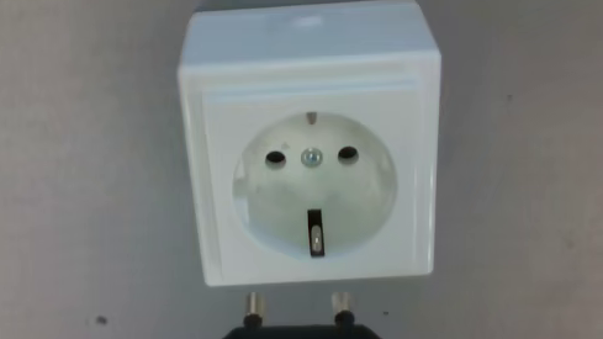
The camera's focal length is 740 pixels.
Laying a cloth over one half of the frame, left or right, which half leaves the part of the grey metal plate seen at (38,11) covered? left
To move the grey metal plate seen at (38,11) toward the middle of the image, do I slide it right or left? right
